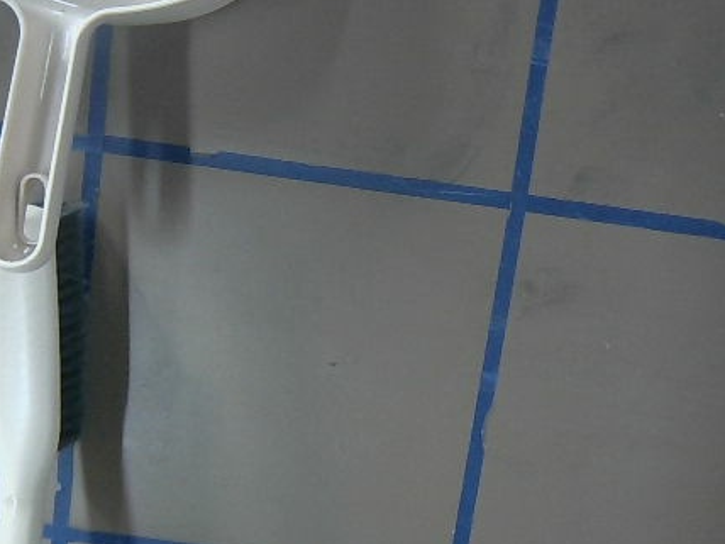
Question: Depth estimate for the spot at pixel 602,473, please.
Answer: about 46.1 centimetres

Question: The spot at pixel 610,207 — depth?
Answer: about 44.7 centimetres

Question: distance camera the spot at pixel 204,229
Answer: about 45.8 centimetres

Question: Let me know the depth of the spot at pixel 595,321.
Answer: about 45.3 centimetres

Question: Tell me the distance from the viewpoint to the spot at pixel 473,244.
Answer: about 45.2 centimetres

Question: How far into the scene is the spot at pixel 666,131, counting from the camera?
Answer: about 44.2 centimetres

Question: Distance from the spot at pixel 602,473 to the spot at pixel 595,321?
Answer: about 9.3 centimetres

